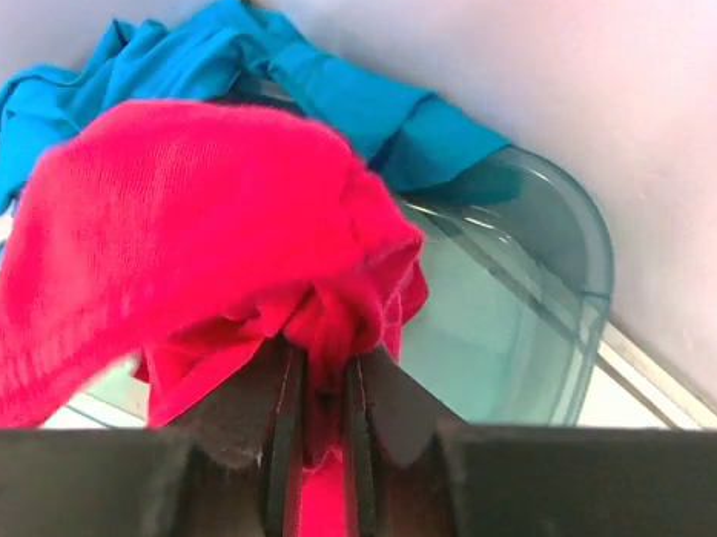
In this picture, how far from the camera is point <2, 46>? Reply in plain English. 405 millimetres or so.
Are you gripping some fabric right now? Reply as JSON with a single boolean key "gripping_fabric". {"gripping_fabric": true}
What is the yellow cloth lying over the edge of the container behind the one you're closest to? The cloth over the container's edge is blue, not yellow.
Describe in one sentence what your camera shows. A dark gripper is pinching a bright pinkish-red cloth above a translucent greenish container, with a blue cloth draped over the container's edge.
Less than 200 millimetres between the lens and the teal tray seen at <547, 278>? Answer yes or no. No
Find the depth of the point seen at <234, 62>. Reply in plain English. The camera is 383 millimetres from the point seen at <234, 62>.
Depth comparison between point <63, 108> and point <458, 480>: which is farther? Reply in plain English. Point <63, 108> is the more distant one.
